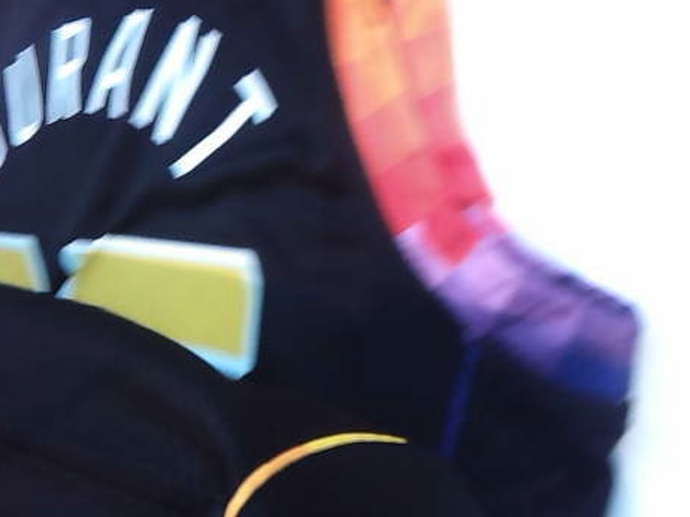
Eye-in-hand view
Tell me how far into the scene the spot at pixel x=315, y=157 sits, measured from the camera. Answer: Estimated at 218 mm.
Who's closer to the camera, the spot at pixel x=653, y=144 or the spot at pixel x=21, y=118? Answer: Pretty sure it's the spot at pixel x=653, y=144.
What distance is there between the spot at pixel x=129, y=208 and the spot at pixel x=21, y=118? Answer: My estimate is 95 mm.
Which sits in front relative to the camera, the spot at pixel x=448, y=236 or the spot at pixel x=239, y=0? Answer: The spot at pixel x=448, y=236.
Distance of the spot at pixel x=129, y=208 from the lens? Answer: The depth is 262 mm.
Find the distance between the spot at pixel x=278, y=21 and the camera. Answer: 238 mm from the camera.
